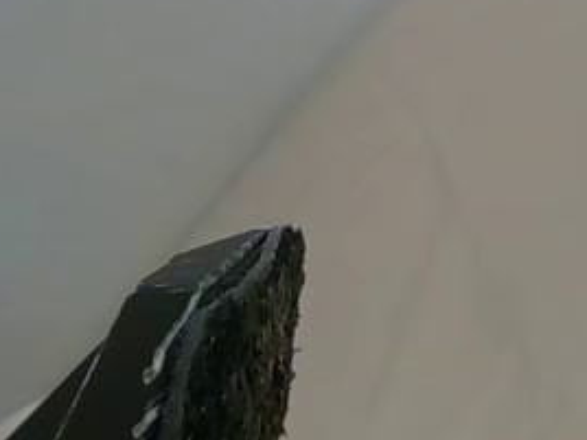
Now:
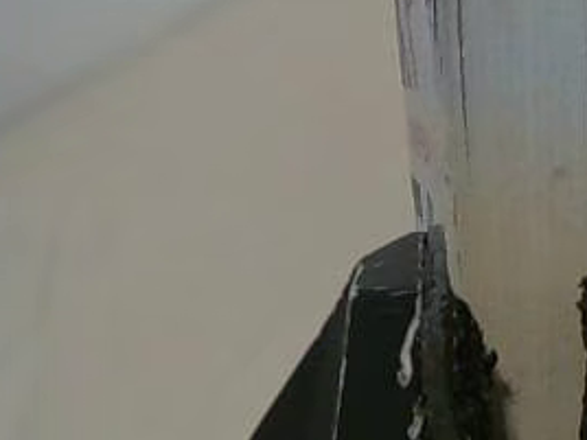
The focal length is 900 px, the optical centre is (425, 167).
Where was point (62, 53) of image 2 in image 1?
out of view
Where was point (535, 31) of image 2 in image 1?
out of view
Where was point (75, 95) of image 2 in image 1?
[376, 18]
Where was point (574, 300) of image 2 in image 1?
moved
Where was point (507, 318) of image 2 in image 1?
moved
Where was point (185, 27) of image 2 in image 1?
out of view
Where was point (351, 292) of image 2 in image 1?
on the gripper
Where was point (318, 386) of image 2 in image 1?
on the gripper
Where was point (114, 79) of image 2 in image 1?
out of view
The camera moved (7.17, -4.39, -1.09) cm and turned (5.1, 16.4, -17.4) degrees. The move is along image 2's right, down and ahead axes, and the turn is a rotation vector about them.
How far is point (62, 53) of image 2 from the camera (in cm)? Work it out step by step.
In image 1: out of view, so can't triangulate
Depth by eye ≈ 82.9 cm
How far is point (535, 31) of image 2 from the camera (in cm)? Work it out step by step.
In image 1: out of view, so can't triangulate
Depth by eye ≈ 7.7 cm
